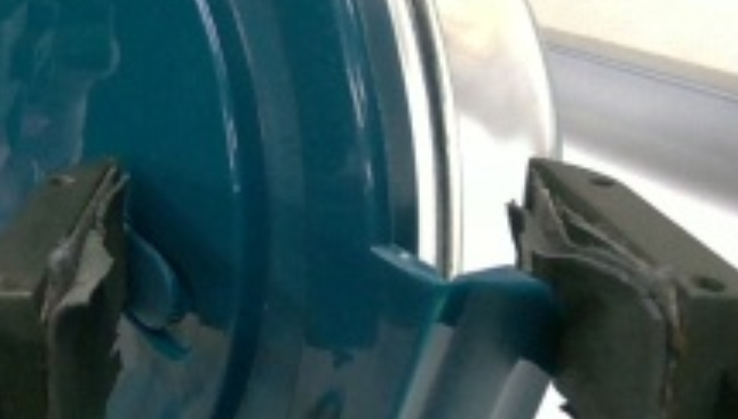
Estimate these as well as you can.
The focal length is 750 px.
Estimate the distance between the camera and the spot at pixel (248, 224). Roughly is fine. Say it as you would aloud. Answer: eight centimetres
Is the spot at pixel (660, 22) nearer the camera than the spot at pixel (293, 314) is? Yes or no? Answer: no
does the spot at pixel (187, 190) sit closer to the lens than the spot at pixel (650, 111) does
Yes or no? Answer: yes
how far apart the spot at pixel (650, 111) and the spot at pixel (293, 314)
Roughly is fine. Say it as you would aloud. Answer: twenty-five centimetres
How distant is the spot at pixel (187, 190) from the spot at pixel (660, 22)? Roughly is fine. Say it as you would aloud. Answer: twenty-seven centimetres
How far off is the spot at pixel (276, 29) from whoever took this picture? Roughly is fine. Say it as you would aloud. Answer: eight centimetres
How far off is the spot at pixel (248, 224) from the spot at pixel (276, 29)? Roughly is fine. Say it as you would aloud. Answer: two centimetres
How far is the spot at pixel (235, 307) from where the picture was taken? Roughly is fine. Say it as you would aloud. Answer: eight centimetres
